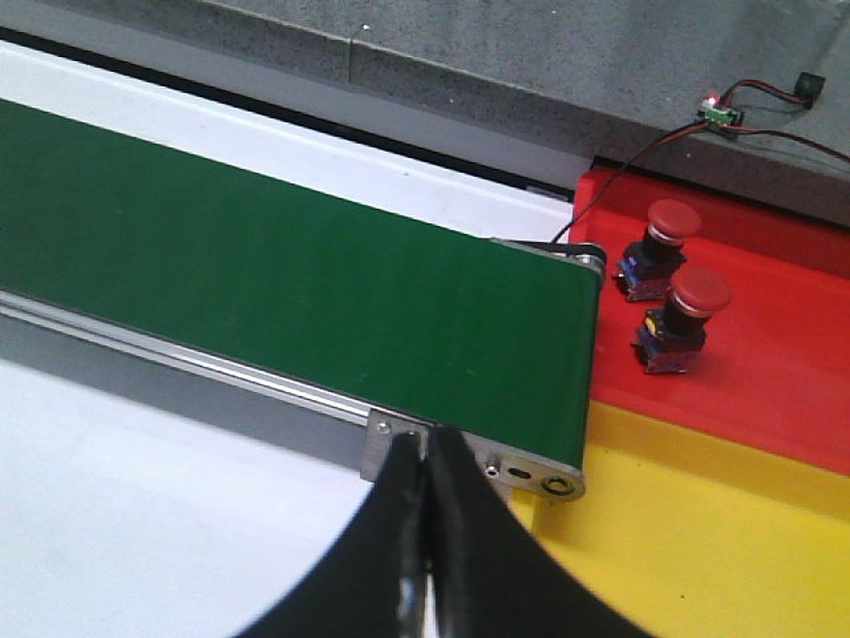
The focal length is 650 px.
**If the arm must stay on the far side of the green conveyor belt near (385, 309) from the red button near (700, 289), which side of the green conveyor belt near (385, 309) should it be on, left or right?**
Left

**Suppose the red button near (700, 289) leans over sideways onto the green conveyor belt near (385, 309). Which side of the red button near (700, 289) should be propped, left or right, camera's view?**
Left

